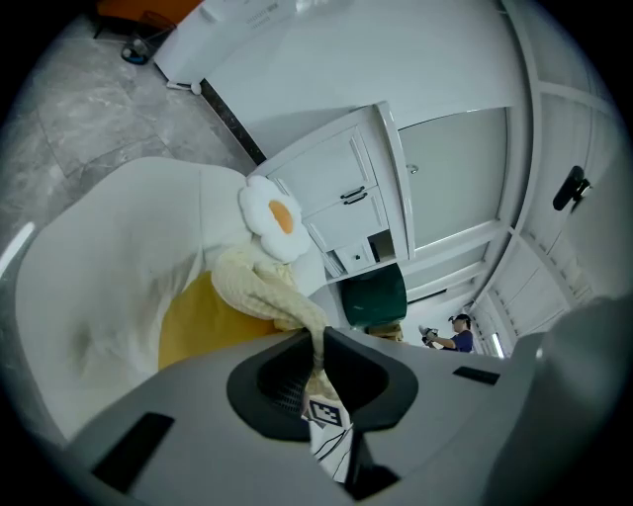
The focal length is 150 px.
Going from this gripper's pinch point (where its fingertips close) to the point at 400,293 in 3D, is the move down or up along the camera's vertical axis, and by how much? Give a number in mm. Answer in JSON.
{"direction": "down", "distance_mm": 276}

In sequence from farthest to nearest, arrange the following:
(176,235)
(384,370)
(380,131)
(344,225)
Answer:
(344,225), (380,131), (176,235), (384,370)

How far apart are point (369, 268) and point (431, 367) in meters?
1.114

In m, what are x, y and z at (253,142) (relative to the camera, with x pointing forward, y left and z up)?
(0.852, 0.425, 0.792)

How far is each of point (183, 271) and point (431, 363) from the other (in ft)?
1.107

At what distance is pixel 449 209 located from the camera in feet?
4.328

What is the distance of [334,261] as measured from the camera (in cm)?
108.5

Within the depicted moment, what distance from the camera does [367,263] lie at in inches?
41.67

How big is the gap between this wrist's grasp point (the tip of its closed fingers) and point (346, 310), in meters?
1.657

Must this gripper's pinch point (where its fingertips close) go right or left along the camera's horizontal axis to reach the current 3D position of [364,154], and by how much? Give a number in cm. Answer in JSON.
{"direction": "right", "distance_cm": 20.2}

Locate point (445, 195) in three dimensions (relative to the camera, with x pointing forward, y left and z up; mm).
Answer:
(1205, -1361, 640)

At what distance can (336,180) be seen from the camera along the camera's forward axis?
0.643 metres

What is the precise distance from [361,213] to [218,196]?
2.189ft

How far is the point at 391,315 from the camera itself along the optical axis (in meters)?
1.342

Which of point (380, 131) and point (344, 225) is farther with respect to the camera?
point (344, 225)

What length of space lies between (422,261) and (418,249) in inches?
6.71

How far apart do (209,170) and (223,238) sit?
7.47 inches

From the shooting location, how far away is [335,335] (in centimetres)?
9.1

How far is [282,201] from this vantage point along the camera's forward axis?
0.547m

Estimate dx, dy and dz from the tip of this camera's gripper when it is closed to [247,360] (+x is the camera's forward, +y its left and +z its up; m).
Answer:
(-0.049, 0.041, 0.002)

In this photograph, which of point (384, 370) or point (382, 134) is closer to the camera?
point (384, 370)

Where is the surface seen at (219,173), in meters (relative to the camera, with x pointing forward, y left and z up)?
(0.342, 0.265, 0.230)

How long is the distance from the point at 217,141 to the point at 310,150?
1.985ft

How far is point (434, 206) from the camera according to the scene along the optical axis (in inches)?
51.54

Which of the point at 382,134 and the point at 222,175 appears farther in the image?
the point at 382,134

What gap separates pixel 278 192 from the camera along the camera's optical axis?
1.777 ft

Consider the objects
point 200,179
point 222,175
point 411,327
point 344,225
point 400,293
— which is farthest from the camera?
point 411,327
